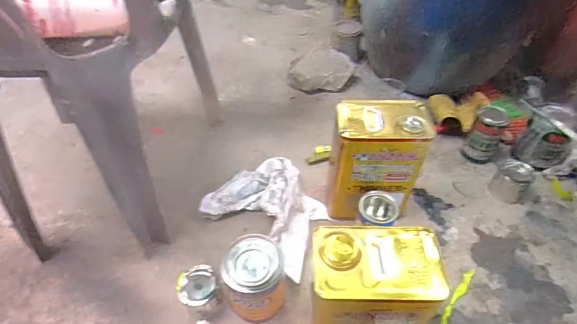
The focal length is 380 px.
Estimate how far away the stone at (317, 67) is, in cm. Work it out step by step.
Edge pixels: (288, 71), (355, 69)
True size ~ 19.8 cm
Apparent size = sqrt((355 - 288)**2 + (71 - 69)**2) = 67 px
Depth = focal length * true size / apparent size = 380 * 19.8 / 67 = 112.3 cm
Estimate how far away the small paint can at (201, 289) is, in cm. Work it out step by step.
Edge pixels: (199, 264), (199, 320)
True size ~ 10.1 cm
Apparent size = 320 - 264 = 56 px
Depth = focal length * true size / apparent size = 380 * 10.1 / 56 = 68.5 cm
